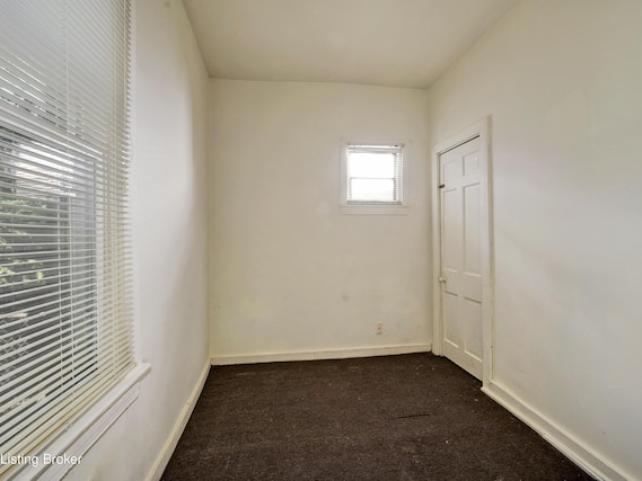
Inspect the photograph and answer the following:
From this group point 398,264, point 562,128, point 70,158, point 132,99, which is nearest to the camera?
point 70,158

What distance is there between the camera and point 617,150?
54.9 inches

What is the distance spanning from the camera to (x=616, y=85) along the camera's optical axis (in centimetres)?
140

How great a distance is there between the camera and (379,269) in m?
2.95

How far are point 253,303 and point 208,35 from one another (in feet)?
7.59

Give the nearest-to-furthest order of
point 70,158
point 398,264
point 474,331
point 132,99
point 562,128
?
point 70,158 → point 132,99 → point 562,128 → point 474,331 → point 398,264

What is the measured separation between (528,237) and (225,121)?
272 centimetres

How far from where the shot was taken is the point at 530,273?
1863 mm

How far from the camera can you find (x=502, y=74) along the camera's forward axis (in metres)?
2.08

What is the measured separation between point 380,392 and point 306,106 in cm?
270

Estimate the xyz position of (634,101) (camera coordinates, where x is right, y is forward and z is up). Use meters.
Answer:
(1.44, 1.33, 0.64)

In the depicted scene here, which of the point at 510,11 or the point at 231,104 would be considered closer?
the point at 510,11

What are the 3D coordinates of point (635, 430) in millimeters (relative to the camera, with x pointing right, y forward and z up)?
(1450, 1328, -880)

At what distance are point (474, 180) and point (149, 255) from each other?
2456mm

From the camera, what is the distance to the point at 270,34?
85.3 inches

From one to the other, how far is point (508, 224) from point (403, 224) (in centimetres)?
106

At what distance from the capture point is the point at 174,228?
1.74 meters

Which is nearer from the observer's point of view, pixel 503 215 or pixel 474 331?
pixel 503 215

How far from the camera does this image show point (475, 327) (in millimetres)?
2458

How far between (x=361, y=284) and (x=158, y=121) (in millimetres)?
2217

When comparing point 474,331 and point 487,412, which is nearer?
point 487,412

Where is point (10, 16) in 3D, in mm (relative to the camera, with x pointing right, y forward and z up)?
(-768, 682, 555)

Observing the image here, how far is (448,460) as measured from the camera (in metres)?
1.58
